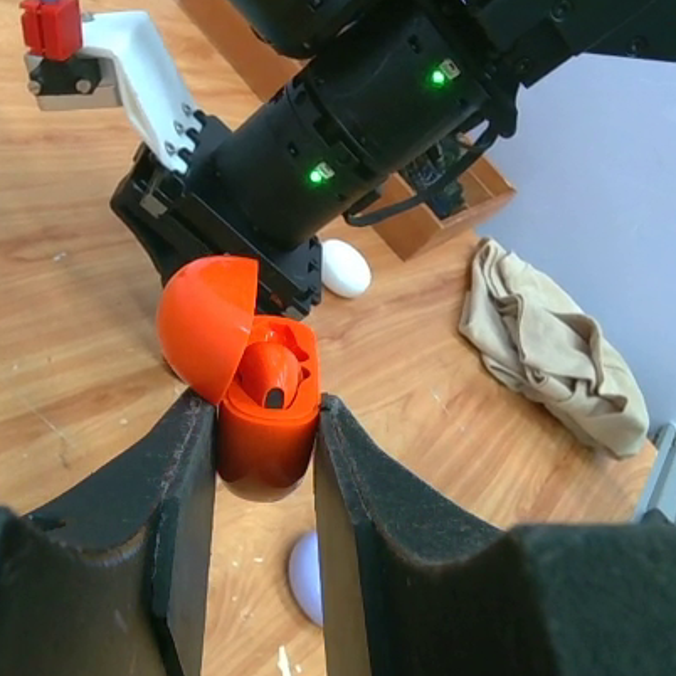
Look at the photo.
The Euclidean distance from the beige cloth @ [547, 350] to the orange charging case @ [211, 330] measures 50.4 cm.
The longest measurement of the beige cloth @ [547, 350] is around 20.2 cm.
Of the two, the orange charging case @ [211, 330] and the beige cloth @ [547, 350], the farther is the beige cloth.
